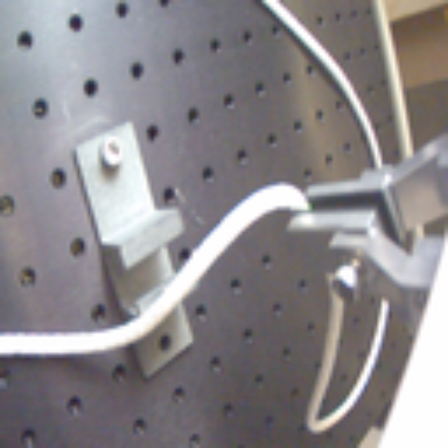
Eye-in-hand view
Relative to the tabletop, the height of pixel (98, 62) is 0 cm.
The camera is 16 cm above the tabletop.
